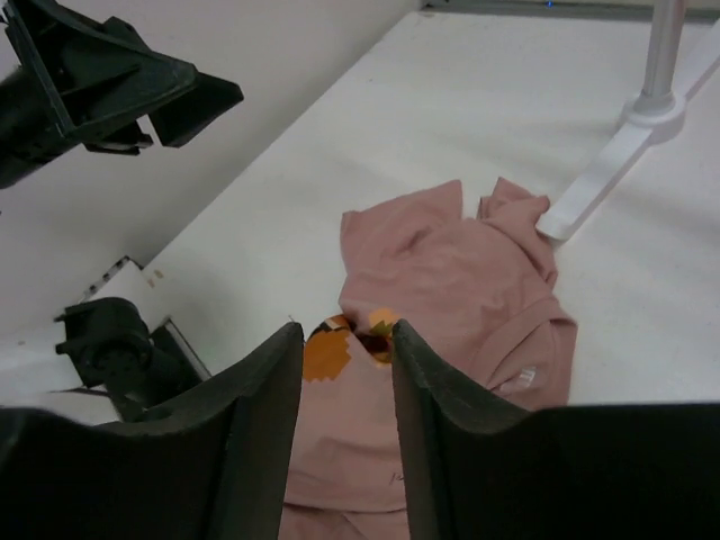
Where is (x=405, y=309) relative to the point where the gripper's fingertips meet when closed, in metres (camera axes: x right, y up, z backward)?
(0.047, -0.016, -0.282)

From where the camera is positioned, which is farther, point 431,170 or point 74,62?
point 431,170

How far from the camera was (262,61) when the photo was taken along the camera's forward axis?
0.749 meters

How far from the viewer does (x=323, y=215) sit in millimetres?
618

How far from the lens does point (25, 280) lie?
2.269ft

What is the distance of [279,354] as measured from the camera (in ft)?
0.366

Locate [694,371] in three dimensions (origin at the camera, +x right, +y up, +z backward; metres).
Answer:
(0.251, -0.075, -0.332)

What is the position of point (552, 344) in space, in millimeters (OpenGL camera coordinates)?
(158, -59, -367)

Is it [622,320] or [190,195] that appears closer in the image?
[622,320]

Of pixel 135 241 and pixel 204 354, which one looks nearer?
pixel 204 354

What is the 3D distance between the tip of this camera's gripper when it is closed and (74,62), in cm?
25.0

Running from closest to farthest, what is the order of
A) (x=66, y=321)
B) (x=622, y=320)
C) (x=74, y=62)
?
(x=74, y=62)
(x=622, y=320)
(x=66, y=321)

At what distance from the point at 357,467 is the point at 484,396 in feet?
1.098

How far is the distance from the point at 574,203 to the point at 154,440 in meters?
0.463

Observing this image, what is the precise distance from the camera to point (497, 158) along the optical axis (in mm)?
540

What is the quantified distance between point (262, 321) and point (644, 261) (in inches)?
16.26

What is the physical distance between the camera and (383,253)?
495 millimetres

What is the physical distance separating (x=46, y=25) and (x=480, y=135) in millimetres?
465

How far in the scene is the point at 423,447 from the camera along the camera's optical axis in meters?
0.082

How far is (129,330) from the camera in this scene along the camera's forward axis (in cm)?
45.4

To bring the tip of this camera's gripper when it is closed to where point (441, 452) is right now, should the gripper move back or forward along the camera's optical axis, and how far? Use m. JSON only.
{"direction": "back", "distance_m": 0.082}

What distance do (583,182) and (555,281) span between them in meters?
0.118

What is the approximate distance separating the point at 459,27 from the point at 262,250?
505mm

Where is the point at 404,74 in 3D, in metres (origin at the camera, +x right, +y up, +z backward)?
(0.070, 0.330, -0.736)

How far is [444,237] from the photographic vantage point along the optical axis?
464 mm

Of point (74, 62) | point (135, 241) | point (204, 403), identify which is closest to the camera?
point (204, 403)

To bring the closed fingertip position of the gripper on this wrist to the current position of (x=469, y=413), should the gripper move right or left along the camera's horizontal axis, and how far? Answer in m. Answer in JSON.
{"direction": "right", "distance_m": 0.024}
